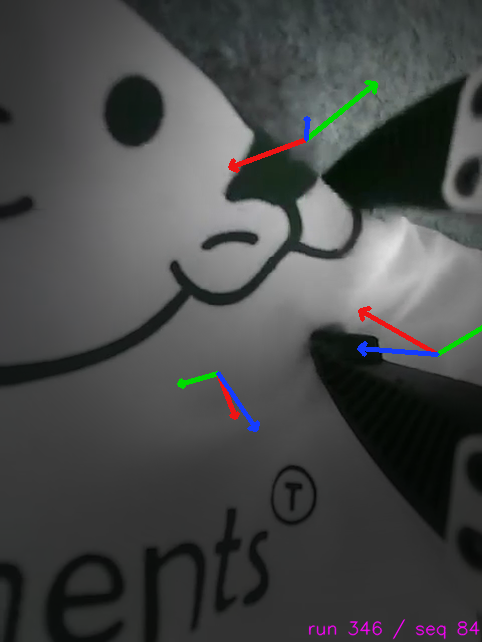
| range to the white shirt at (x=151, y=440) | 0.10 meters |
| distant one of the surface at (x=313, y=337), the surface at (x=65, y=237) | the surface at (x=313, y=337) |
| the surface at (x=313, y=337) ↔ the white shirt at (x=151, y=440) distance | 0.05 meters |
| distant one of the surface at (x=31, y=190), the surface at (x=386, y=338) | the surface at (x=386, y=338) |
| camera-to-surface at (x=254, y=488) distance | 0.12 meters |
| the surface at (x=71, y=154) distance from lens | 0.08 meters |
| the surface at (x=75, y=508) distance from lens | 0.09 meters |
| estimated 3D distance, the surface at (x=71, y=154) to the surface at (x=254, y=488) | 0.09 meters |
